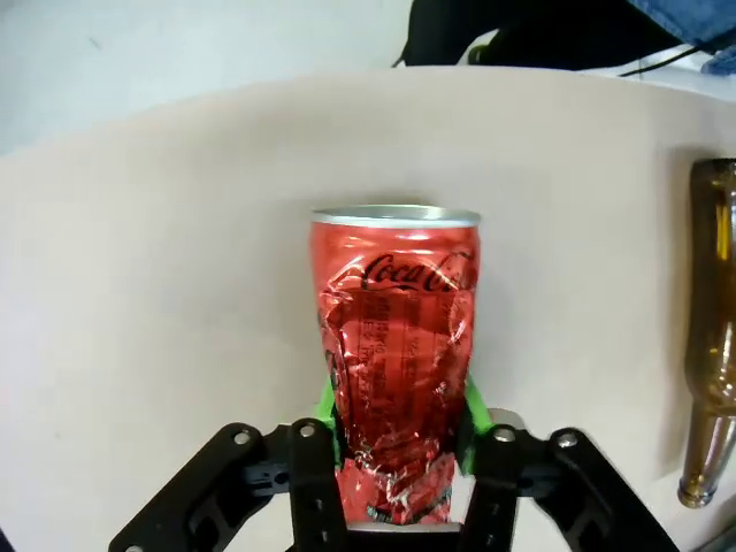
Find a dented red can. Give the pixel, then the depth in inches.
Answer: (396,335), 4 in
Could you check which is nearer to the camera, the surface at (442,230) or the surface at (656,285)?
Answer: the surface at (442,230)
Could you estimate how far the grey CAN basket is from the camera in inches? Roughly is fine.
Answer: not visible
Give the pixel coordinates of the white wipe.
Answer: not in view
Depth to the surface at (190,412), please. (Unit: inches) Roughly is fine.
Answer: 6 in
